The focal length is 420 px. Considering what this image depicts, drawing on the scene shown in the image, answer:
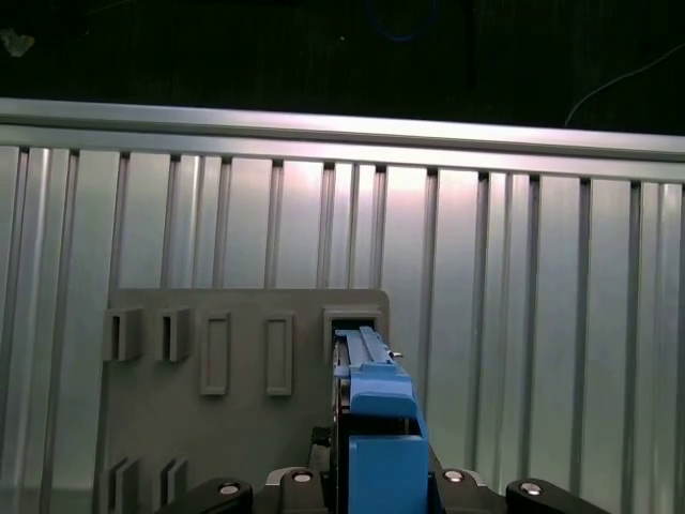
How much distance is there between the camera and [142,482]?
0.307 metres

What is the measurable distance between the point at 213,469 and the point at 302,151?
245 millimetres

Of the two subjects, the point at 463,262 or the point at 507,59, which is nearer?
the point at 463,262

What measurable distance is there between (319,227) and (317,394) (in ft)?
0.406

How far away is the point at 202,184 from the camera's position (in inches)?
12.74

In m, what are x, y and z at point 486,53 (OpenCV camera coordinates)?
(0.385, -0.562, 1.128)

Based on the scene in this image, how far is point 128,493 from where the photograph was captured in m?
0.296

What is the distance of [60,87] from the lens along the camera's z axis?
1149 millimetres

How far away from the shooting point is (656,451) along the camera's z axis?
0.317 m

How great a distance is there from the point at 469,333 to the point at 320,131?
0.627 feet

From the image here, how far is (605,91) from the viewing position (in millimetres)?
1124

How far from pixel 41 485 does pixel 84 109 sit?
28.8 centimetres

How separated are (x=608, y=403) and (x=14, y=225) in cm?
47.5

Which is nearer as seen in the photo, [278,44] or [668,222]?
[668,222]

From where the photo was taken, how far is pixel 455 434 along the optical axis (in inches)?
12.50

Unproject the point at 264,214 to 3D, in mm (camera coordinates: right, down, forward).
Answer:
(-59, -36, 322)

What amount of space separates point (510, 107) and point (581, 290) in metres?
0.945

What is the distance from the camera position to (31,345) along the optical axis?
318mm

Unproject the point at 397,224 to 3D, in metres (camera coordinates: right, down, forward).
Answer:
(0.042, -0.029, 0.323)

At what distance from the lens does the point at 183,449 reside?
309mm

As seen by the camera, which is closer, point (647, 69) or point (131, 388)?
point (131, 388)
